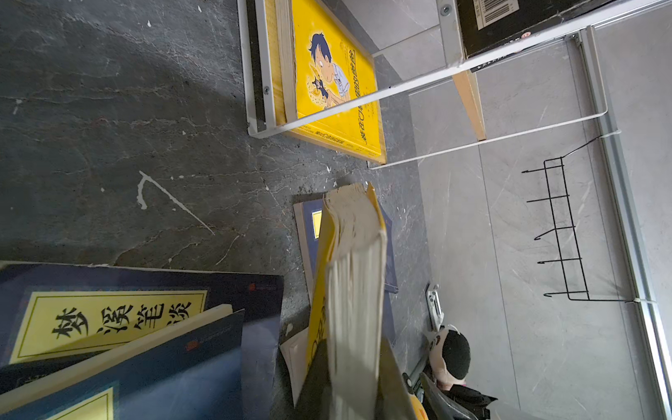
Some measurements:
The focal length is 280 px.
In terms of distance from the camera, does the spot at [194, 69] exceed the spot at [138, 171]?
yes
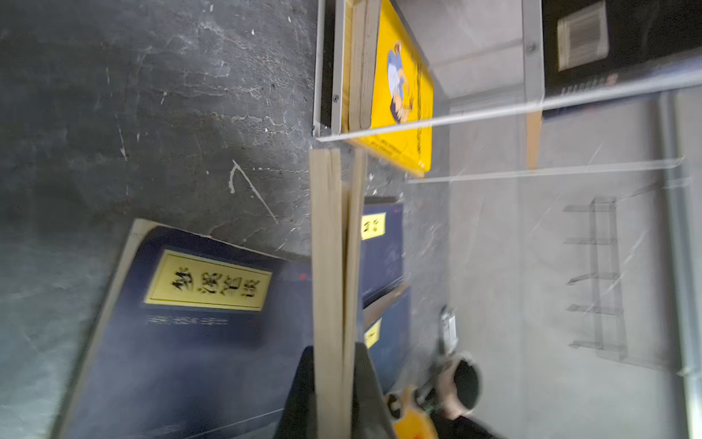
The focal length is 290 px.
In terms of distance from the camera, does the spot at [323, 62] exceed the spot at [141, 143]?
yes
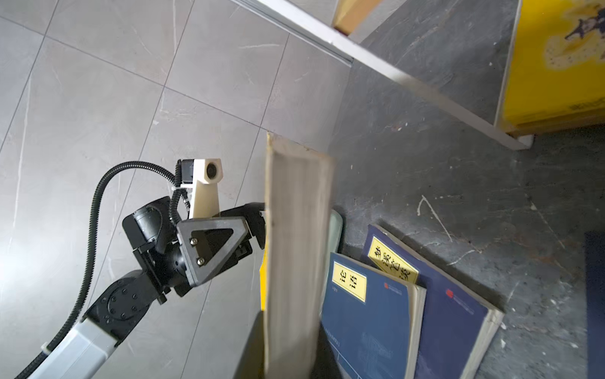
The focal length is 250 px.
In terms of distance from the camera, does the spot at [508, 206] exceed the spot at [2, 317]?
no
